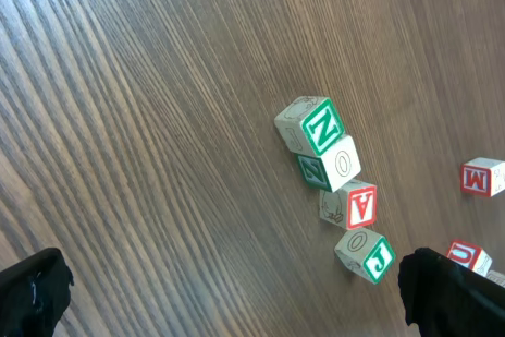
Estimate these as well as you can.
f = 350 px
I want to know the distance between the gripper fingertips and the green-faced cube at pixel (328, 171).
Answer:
From the end effector fingertips to the green-faced cube at pixel (328, 171) it is 15.5 cm.
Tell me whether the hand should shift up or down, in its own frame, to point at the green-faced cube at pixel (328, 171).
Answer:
In the tool frame, the vertical direction toward the green-faced cube at pixel (328, 171) is down.
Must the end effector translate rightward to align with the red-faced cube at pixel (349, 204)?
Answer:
yes
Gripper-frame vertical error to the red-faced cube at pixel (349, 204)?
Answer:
The up/down offset of the red-faced cube at pixel (349, 204) from the tool axis, in the gripper's frame, is 7.9 cm down.
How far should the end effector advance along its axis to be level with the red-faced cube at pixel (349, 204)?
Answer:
For the fingertips to be even with the red-faced cube at pixel (349, 204), the arm must advance 13.6 cm.
